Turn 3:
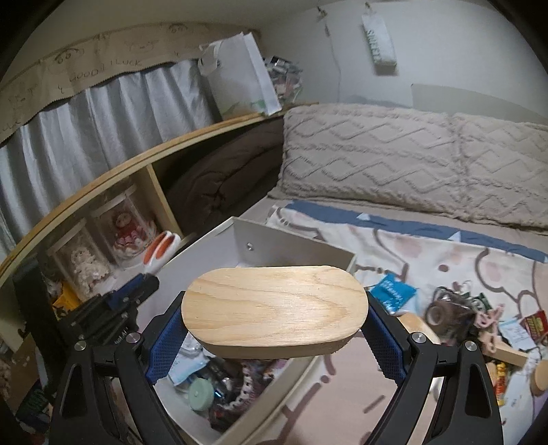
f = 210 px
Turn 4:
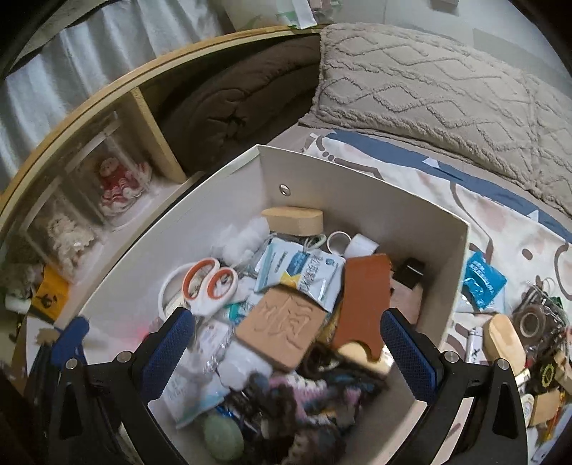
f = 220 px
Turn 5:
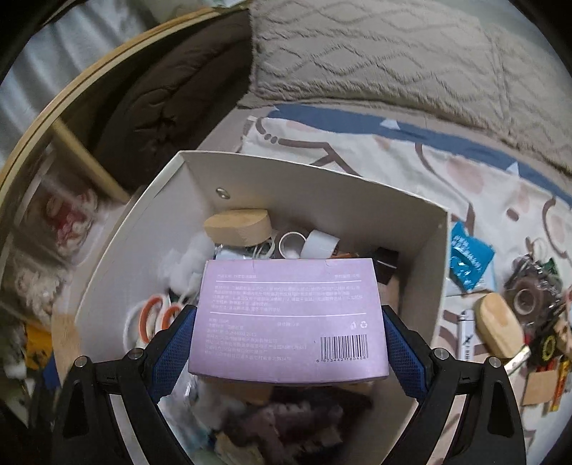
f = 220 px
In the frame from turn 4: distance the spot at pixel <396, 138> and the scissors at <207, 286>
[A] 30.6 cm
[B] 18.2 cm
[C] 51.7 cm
C

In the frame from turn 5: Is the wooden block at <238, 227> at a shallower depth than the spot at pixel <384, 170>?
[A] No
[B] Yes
B

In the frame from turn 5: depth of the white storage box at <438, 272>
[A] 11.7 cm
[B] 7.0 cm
A

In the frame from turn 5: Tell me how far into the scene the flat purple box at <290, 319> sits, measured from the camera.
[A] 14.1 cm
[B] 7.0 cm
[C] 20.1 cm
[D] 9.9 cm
D

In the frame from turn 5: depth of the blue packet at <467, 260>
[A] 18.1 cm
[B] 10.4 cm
A

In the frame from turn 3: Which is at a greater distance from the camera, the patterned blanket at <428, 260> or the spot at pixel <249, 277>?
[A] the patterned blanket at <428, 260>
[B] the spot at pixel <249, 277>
A

